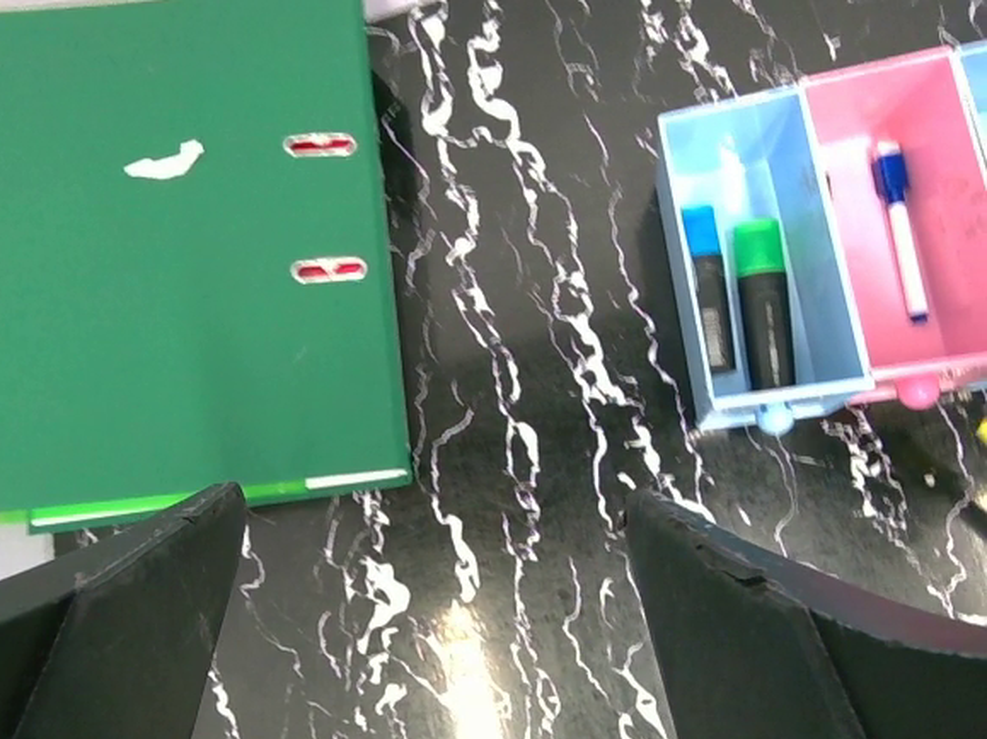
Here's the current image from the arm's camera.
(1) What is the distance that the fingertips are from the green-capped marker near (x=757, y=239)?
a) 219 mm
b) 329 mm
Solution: b) 329 mm
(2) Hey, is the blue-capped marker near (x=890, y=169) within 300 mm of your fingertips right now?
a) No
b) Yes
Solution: a) No
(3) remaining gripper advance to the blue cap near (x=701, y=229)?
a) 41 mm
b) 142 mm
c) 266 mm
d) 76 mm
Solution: c) 266 mm
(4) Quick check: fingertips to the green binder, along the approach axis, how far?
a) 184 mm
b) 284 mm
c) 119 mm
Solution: a) 184 mm
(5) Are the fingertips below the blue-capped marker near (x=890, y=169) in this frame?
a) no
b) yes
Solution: b) yes
